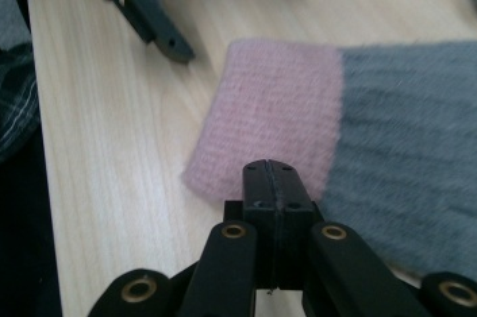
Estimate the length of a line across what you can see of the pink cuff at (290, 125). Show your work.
Physical size ≈ 6.0 cm
Edges: (207, 117), (338, 130)
Size in the image = √((338 − 207)² + (130 − 117)²) = 132 px
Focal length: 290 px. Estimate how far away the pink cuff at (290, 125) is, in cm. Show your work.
Distance from the camera = focal length × physical size / size in the image = 290 × 6.0 / 132 = 13.2 cm
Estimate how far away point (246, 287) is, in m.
0.052
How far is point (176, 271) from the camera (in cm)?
11.8
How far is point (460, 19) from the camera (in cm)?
14.3
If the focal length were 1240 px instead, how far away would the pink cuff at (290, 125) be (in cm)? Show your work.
Distance from the camera = focal length × physical size / size in the image = 1240 × 6.0 / 132 = 56.4 cm
